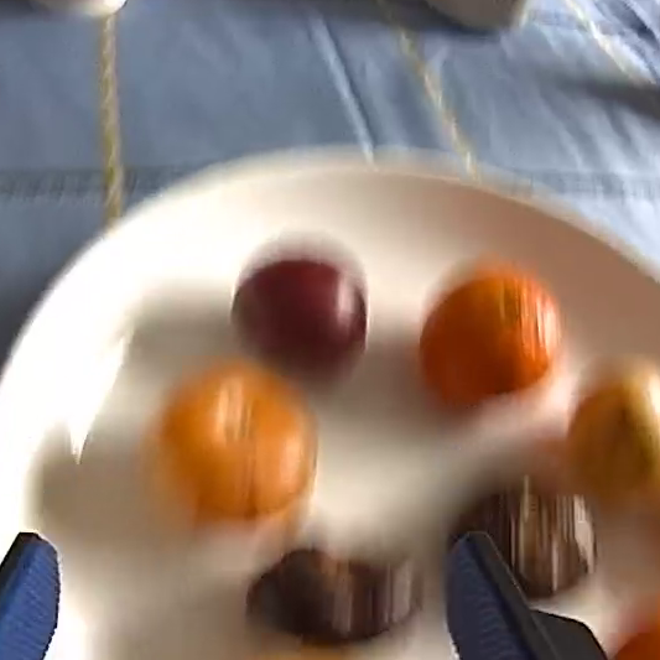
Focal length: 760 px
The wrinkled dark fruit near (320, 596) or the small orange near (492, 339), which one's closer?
The wrinkled dark fruit.

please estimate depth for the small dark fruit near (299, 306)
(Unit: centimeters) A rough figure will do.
21cm.

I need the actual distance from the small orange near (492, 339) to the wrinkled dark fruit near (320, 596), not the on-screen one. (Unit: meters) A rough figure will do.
0.09m.

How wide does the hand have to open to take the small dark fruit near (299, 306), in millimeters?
37mm.

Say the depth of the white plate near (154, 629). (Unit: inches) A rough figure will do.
7in.

